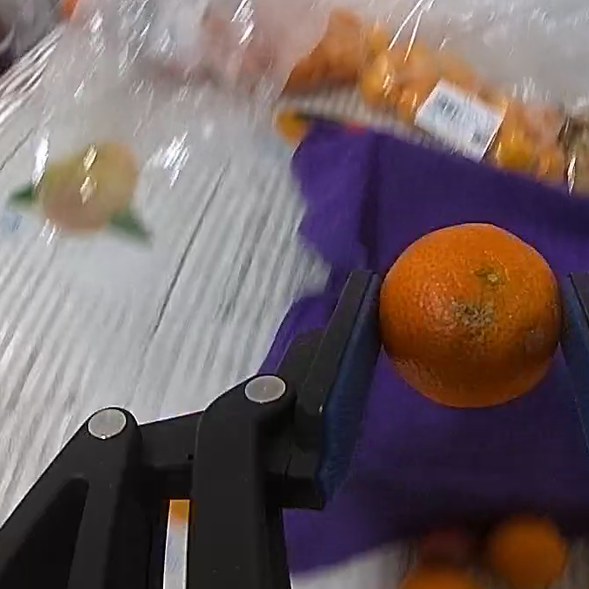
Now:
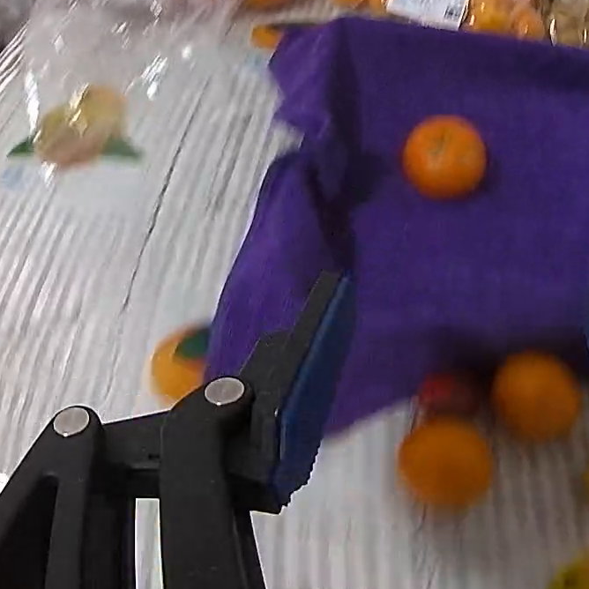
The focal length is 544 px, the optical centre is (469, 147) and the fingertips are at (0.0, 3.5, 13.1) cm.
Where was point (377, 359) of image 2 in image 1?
[379, 494]
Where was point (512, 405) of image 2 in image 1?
[504, 554]
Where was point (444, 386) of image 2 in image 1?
[441, 539]
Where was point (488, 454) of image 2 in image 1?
out of view
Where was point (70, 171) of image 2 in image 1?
[73, 237]
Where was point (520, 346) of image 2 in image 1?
[519, 508]
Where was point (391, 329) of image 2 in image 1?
[394, 462]
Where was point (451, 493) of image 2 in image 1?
out of view
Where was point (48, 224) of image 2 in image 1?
[45, 291]
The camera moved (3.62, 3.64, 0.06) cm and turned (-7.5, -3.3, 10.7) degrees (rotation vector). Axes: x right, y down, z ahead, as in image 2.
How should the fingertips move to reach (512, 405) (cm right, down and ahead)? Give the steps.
In image 1: (504, 554)
Lens distortion: too large to triangulate
Depth ≈ 18.3 cm
Right of the camera ≈ 1.6 cm
Down from the camera ≈ 9.4 cm
Offset = (right, down, depth) − fingertips = (1.6, 9.4, 18.3) − (0.0, 3.5, 13.1) = (1.6, 5.9, 5.2) cm
Between the fingers? no
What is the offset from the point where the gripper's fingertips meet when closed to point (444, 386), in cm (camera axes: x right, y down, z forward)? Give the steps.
In image 1: (441, 539)
Lens distortion: too large to triangulate
Depth ≈ 18.6 cm
Right of the camera ≈ -0.9 cm
Down from the camera ≈ 8.8 cm
Offset = (right, down, depth) − fingertips = (-0.9, 8.8, 18.6) − (0.0, 3.5, 13.1) = (-0.9, 5.3, 5.5) cm
Between the fingers? no
